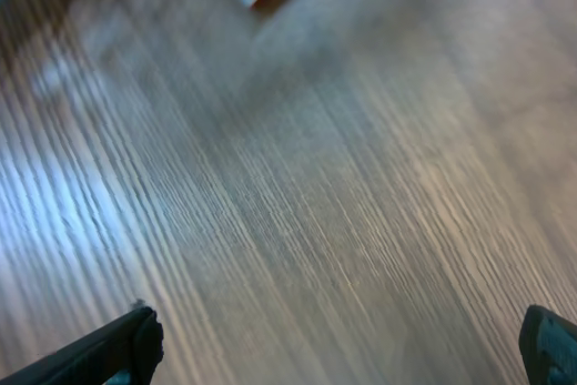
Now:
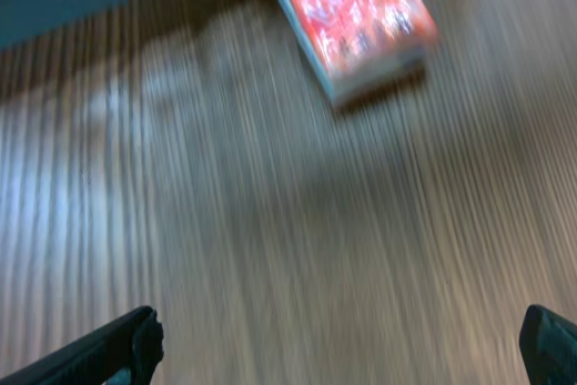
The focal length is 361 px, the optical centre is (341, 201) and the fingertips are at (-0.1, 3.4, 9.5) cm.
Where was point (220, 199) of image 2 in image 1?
[182, 119]
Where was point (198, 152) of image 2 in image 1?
[150, 86]
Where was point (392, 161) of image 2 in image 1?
[317, 44]
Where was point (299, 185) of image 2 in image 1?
[242, 86]
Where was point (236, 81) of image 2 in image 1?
[161, 13]
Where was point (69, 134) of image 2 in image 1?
[35, 106]
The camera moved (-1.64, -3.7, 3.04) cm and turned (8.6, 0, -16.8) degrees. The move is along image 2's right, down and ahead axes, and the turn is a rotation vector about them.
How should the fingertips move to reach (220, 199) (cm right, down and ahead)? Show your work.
Same point in image 1: (182, 119)
Lens distortion: small
Corrected for the turn = (182, 119) rotated by (-8.6, 0, 16.8) degrees = (209, 133)
Disparity in y = 133 - 199 = -66 px
Pixels from centre = 133 - 201 = -68 px
Depth = (focal length * move down - pixels from centre * move ahead) / disparity = (361 * (-3.7) - (-68) * 3.04) / (-66) = (-1335.7 - (-206.72)) / (-66) = -1128.98 / (-66) = 17.1 cm
Right of the camera = (x - centre x) * depth / focal length = (220 - 341) * 17.1 / 361 = -5.7 cm
Down from the camera = (y - centre y) * depth / focal length = (199 - 201) * 17.1 / 361 = -0.1 cm
Offset = (right, down, depth) - fingertips = (-5.7, -0.1, 17.1) - (-0.1, 3.4, 9.5) = (-5.6, -3.5, 7.6) cm
Between the fingers? no
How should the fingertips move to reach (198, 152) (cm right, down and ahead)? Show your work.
Same point in image 1: (150, 86)
Lens distortion: small
Corrected for the turn = (150, 86) rotated by (-8.6, 0, 16.8) degrees = (191, 95)
Disparity in y = 95 - 152 = -57 px
Pixels from centre = 95 - 201 = -106 px
Depth = (focal length * move down - pixels from centre * move ahead) / disparity = (361 * (-3.7) - (-106) * 3.04) / (-57) = (-1335.7 - (-322.24)) / (-57) = -1013.46 / (-57) = 17.8 cm
Right of the camera = (x - centre x) * depth / focal length = (198 - 341) * 17.8 / 361 = -7.1 cm
Down from the camera = (y - centre y) * depth / focal length = (152 - 201) * 17.8 / 361 = -2.4 cm
Offset = (right, down, depth) - fingertips = (-7.1, -2.4, 17.8) - (-0.1, 3.4, 9.5) = (-7.0, -5.8, 8.3) cm
Between the fingers? no
